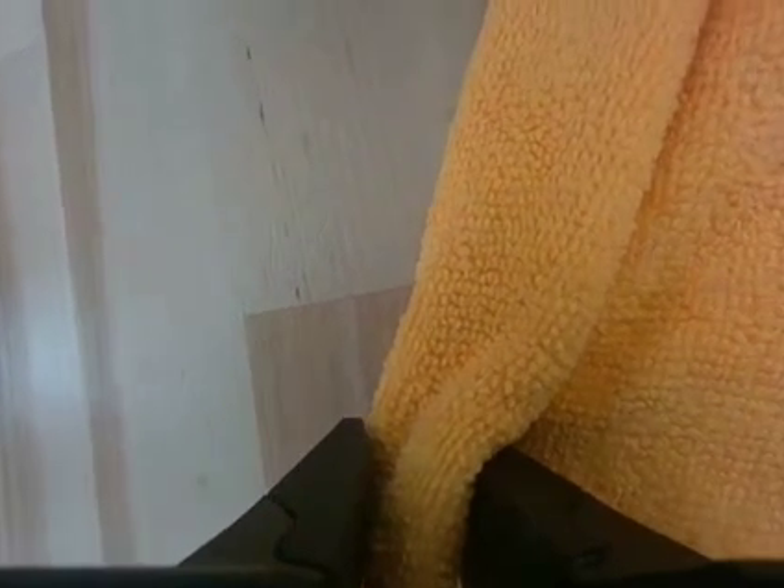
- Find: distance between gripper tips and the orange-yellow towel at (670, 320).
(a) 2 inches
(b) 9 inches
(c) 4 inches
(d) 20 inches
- (a) 2 inches
